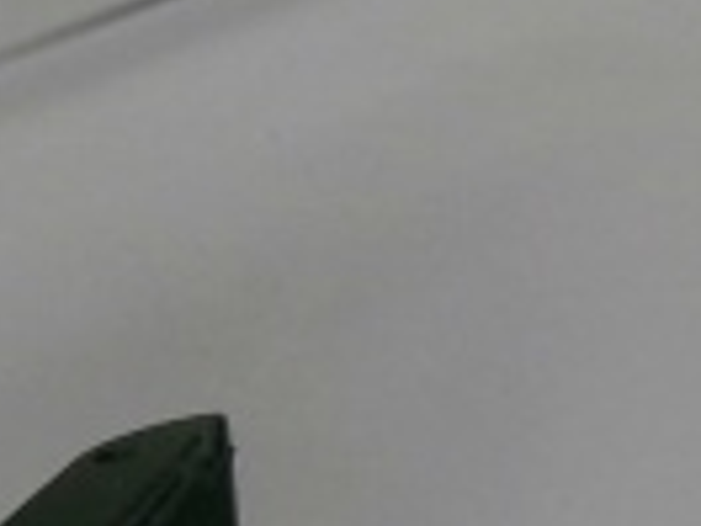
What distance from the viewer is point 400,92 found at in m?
0.194

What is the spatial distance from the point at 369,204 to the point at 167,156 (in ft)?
0.106

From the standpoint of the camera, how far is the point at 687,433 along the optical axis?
0.480ft

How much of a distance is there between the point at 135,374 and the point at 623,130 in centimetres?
8.4

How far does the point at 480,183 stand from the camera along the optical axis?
0.179 metres

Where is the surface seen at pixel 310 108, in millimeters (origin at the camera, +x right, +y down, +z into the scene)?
(-5, -24, 192)

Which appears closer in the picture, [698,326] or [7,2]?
[698,326]

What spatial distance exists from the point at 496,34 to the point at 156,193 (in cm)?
6.3

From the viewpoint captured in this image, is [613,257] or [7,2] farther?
[7,2]

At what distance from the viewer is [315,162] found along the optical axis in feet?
0.606

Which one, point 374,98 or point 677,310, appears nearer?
point 677,310

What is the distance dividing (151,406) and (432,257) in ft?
0.145

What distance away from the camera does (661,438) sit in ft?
0.479

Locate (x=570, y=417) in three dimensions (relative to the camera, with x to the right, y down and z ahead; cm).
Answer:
(2.9, 2.0, 15.0)

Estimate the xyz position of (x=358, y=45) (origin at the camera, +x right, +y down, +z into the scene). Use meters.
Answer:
(0.002, -0.036, 0.202)

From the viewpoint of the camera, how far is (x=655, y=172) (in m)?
0.178

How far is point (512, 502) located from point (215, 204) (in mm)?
67

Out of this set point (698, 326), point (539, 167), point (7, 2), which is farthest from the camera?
point (7, 2)

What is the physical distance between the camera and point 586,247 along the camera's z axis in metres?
0.169

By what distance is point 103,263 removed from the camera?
0.573 feet

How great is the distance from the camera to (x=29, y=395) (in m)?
0.160

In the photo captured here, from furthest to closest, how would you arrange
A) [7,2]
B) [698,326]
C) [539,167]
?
[7,2] → [539,167] → [698,326]

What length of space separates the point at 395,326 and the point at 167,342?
0.031 m
